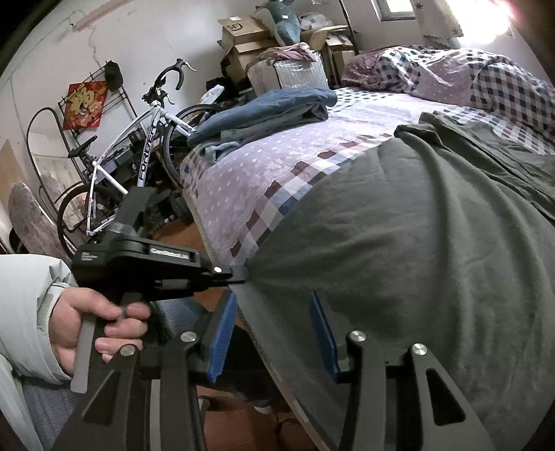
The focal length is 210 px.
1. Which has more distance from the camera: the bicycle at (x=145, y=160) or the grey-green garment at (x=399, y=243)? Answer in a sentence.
The bicycle is farther.
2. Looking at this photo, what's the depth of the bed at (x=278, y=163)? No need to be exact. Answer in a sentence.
The depth is 12 inches.
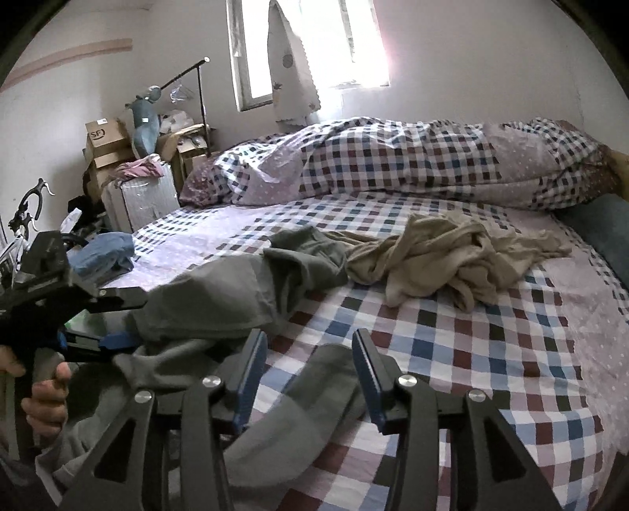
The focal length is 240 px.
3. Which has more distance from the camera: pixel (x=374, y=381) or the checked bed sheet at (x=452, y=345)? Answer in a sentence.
The checked bed sheet at (x=452, y=345) is farther.
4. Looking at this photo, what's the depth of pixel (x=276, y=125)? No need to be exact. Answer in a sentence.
The depth is 50 inches.
